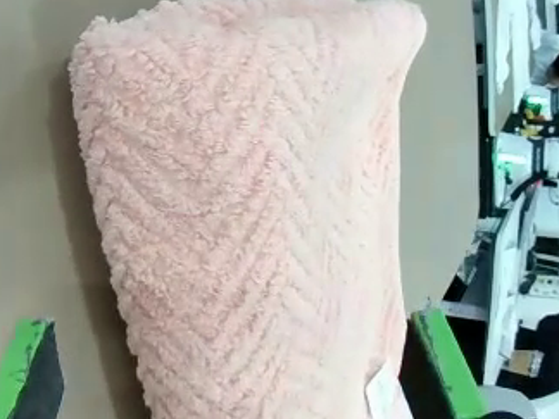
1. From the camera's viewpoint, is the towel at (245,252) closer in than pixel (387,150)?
Yes
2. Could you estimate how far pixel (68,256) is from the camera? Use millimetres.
196mm
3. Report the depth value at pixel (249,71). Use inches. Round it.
7in
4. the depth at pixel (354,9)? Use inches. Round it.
10in
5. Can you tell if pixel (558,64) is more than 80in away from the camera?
Yes
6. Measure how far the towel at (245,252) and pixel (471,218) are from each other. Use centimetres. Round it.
67cm
